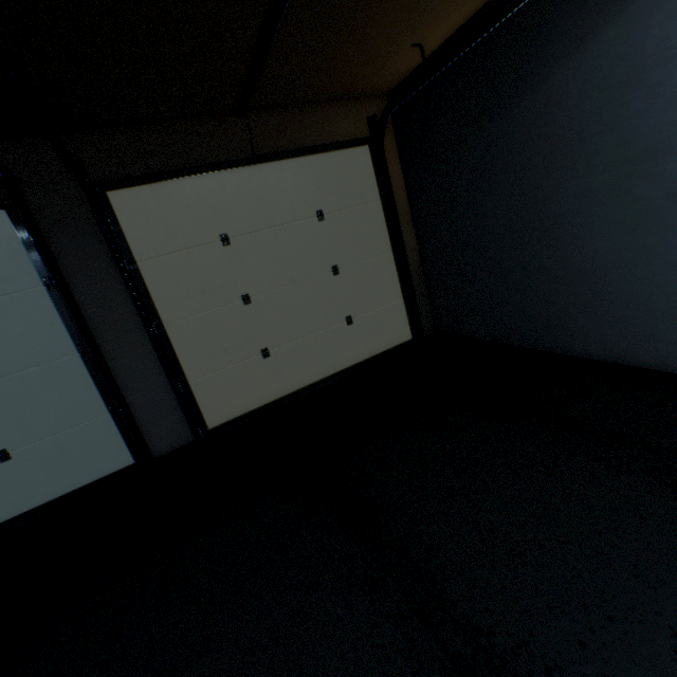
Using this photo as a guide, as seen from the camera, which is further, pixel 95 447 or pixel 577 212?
pixel 95 447

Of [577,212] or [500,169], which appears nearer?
[577,212]

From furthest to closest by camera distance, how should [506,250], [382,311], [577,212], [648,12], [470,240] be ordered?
[382,311]
[470,240]
[506,250]
[577,212]
[648,12]

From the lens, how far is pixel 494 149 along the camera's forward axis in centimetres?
253

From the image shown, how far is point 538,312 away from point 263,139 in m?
2.68

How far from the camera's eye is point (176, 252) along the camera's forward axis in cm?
269

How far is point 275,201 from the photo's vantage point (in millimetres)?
2963

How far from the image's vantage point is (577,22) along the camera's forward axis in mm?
1860

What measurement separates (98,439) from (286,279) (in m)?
1.97

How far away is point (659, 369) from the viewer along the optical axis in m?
2.11

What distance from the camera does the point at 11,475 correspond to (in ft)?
8.00

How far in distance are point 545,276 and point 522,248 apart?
28 cm

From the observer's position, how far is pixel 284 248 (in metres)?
3.05

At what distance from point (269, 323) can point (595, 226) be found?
8.22ft

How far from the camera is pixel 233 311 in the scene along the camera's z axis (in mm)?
2938

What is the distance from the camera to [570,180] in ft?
7.09

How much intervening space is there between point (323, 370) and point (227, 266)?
1.32m

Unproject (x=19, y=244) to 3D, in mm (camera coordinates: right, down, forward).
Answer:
(-2157, -633, 2289)

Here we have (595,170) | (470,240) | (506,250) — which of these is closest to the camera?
(595,170)

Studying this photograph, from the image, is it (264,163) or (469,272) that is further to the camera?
(469,272)

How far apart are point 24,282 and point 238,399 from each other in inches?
67.9

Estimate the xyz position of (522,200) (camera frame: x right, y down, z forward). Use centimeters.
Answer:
(135, -101, 249)

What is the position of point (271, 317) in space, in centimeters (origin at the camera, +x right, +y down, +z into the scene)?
(-61, -19, 309)
